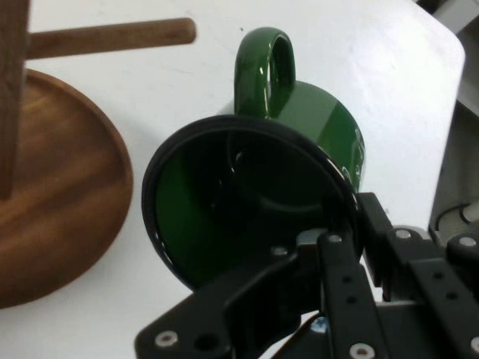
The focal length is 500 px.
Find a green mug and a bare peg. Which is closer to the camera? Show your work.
Green mug: pixel (251, 206), depth ≈ 24.1 cm
Bare peg: pixel (108, 36), depth ≈ 18.1 cm
Comparison: 18.1 < 24.1
Closer: bare peg
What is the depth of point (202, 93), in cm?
38.4
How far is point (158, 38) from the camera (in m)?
0.183
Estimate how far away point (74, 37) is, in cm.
18.1
